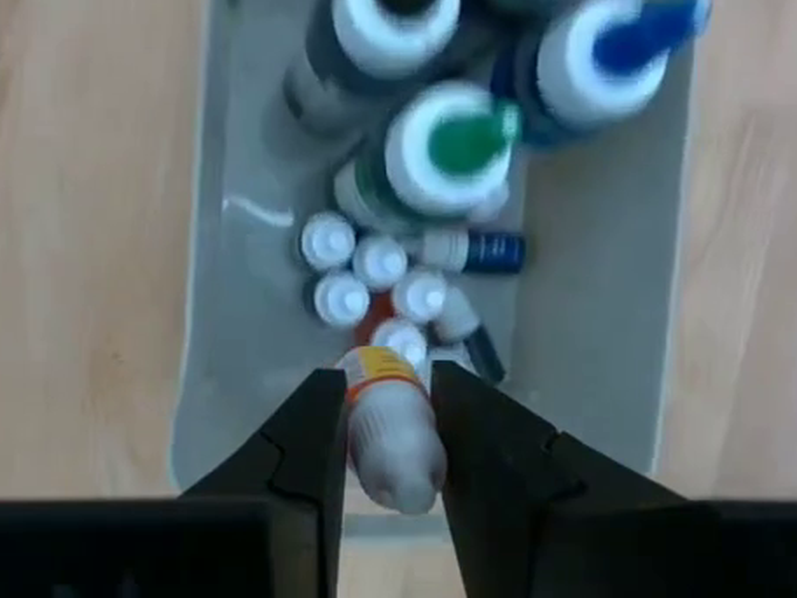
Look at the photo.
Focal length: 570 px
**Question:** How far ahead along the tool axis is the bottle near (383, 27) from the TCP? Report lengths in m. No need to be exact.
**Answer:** 0.05

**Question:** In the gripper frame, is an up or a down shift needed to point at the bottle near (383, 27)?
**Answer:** up

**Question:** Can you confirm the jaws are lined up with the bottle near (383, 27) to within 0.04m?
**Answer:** No

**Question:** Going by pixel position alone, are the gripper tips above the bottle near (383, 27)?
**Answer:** No

